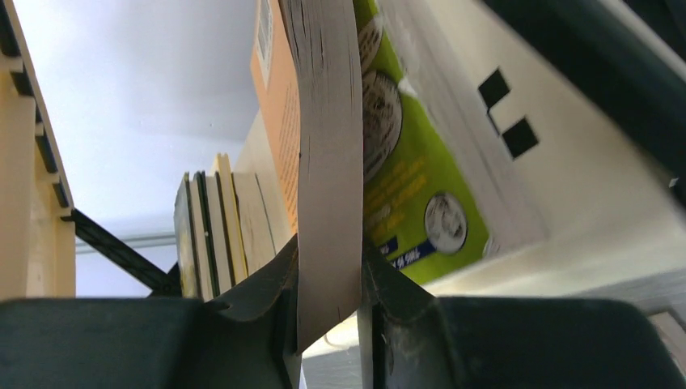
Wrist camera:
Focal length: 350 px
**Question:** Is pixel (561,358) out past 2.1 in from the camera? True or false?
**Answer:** false

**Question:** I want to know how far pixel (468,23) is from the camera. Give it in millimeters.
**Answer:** Close to 144 mm.

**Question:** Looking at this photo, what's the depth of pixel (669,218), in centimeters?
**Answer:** Depth: 9.7 cm.

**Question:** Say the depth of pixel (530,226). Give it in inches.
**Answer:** About 4.9 in.

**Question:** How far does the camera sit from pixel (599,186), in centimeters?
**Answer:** I'd estimate 11.0 cm.

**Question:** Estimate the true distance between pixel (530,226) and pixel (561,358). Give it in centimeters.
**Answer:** It comes to 10.6 cm.

